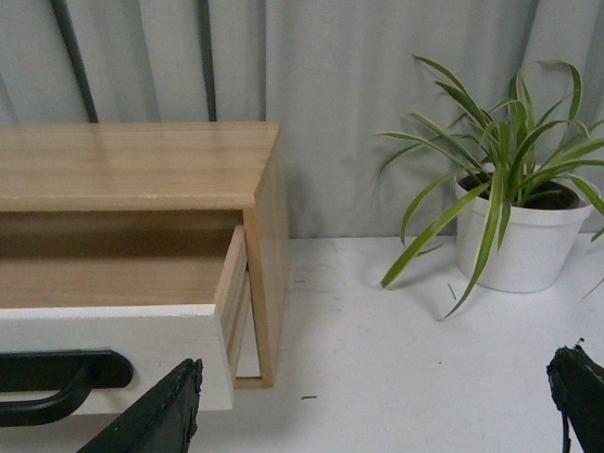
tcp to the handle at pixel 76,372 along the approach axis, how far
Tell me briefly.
9.1 centimeters ahead.
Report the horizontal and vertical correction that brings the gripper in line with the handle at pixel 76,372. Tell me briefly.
I'd say 13.8 centimeters to the left and 9.2 centimeters down.
